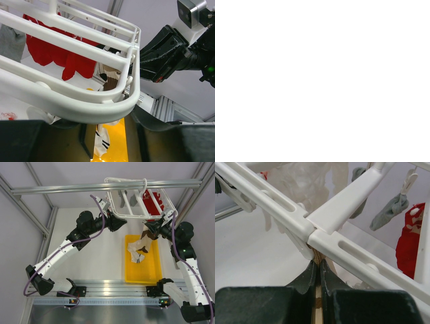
Prompt: whether the sock at (x=318, y=255) is farther from the viewer than point (x=406, y=279)
Response: Yes.

Prompt: Say the depth of point (x=280, y=268). Reply in plain English.
Response: 53.8 centimetres.

Prompt: From where this photo was taken, how far away is point (x=270, y=193)? Reply in plain English.
Response: Somewhere near 10.8 centimetres.

Prompt: Find the distance between point (x=364, y=241) and the camera. Reply in plain English.
Response: 65.6 centimetres.

